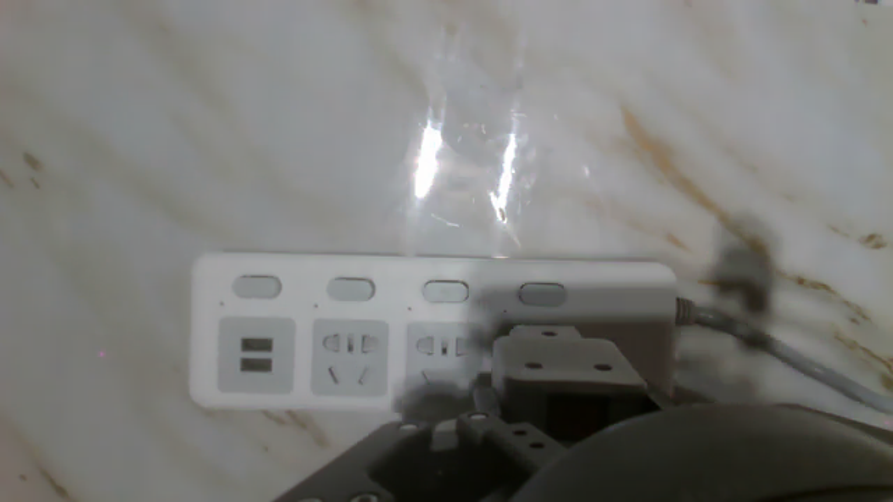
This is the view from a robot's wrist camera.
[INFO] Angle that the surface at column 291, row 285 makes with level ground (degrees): 1°
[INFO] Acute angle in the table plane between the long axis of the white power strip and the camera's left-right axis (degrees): 0°
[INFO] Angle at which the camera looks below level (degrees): 85°
